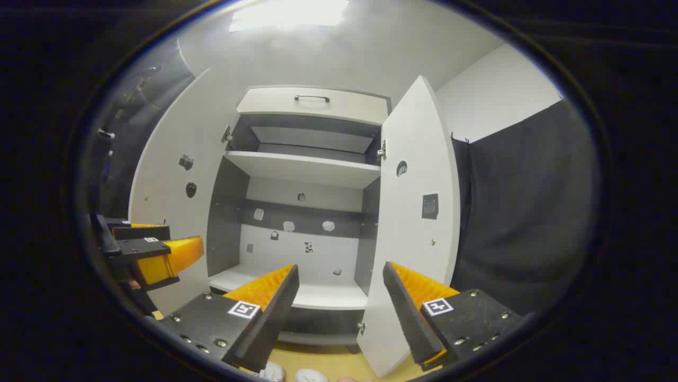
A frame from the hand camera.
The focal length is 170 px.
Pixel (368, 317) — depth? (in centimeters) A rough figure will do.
33 centimeters
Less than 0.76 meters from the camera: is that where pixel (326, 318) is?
yes
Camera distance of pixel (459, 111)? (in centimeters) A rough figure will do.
111 centimeters
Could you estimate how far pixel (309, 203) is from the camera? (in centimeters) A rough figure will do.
70 centimeters
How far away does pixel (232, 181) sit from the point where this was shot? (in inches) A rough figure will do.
20 inches
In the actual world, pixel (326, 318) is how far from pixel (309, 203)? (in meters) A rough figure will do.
0.55 meters
